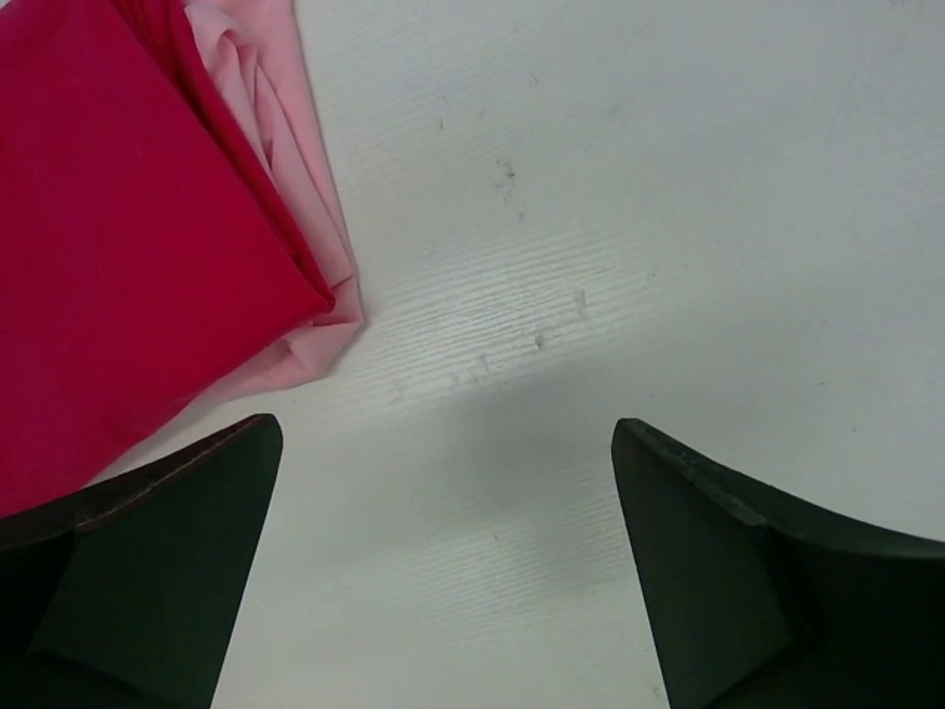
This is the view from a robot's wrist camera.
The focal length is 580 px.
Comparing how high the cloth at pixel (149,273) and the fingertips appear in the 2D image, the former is higher.
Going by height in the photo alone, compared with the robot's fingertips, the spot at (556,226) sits higher.
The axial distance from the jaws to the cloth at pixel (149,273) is 0.132 m.
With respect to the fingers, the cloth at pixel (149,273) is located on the left.
